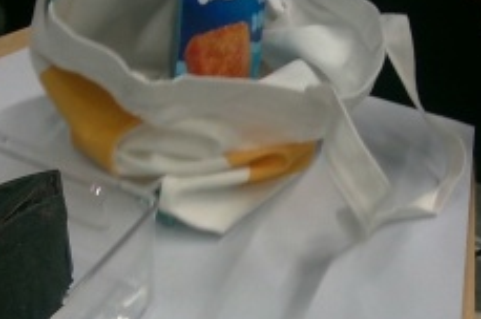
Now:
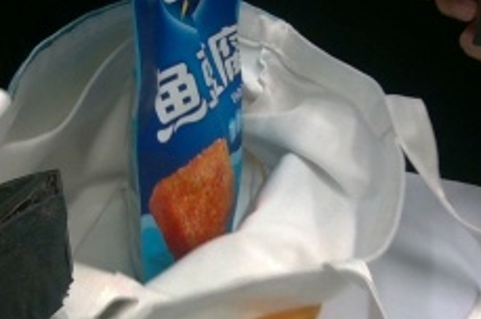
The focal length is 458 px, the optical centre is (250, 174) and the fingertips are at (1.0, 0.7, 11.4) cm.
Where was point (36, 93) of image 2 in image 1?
out of view
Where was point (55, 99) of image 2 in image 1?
out of view
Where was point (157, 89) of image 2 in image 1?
out of view
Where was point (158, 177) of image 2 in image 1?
[195, 30]
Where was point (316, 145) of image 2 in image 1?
[319, 52]
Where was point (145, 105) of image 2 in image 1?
out of view
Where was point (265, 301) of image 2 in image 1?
[260, 128]
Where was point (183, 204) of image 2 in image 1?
[209, 64]
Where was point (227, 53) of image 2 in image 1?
out of view
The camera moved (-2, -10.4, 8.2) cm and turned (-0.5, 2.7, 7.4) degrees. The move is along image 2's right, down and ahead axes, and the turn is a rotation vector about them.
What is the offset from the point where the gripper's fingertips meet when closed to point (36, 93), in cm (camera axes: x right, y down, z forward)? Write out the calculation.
In image 1: out of view, so can't triangulate
Estimated depth ≈ 23.6 cm
Right of the camera = (x - centre x) · depth / focal length = (36 - 250) · 23.6 / 458 = -11.0 cm
Down from the camera = (y - centre y) · depth / focal length = (93 - 174) · 23.6 / 458 = -4.2 cm
Offset = (right, down, depth) - fingertips = (-11.0, -4.2, 23.6) - (1.0, 0.7, 11.4) = (-12.0, -4.9, 12.2) cm
If I closed now, would that point be between the fingertips? no
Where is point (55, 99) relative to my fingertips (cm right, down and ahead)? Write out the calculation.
In image 1: out of view, so can't triangulate
Estimated depth ≈ 25.5 cm
Right of the camera = (x - centre x) · depth / focal length = (55 - 250) · 25.5 / 458 = -10.9 cm
Down from the camera = (y - centre y) · depth / focal length = (99 - 174) · 25.5 / 458 = -4.2 cm
Offset = (right, down, depth) - fingertips = (-10.9, -4.2, 25.5) - (1.0, 0.7, 11.4) = (-11.9, -4.9, 14.1) cm
If I closed now, would that point be between the fingertips? no
